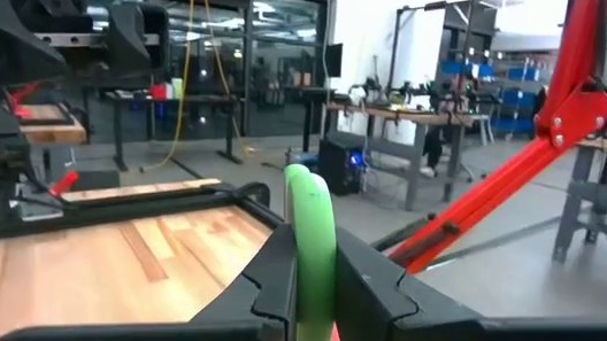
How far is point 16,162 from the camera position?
48.6 centimetres

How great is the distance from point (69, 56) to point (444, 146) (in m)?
3.952

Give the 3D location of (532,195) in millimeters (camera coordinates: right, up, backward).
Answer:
(2464, -273, -4127)

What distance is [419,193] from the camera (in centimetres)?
376.5

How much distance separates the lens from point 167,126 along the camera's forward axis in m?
4.440

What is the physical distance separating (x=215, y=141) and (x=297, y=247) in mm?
4919

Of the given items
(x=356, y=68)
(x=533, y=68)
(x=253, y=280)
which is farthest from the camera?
(x=533, y=68)

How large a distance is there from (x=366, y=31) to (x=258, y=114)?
5.763 feet

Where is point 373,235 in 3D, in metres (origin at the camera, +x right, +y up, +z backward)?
(0.522, -0.496, -2.856)

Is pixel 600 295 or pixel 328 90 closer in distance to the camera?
pixel 600 295

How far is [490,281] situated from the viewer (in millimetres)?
2306

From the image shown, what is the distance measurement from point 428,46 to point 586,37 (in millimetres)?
4211

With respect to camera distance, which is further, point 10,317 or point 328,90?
point 328,90

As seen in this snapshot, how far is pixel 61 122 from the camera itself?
4.500ft

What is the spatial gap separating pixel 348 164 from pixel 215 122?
2018 millimetres

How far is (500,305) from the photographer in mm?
2053

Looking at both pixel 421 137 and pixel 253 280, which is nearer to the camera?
pixel 253 280

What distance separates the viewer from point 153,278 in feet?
1.406

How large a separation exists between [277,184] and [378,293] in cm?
364.1

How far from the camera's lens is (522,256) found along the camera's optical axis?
2696 millimetres

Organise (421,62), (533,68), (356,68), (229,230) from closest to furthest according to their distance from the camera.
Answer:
1. (229,230)
2. (421,62)
3. (356,68)
4. (533,68)

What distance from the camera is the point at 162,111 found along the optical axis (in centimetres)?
438.2

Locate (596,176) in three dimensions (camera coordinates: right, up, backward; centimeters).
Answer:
(194.7, -3.9, -257.2)
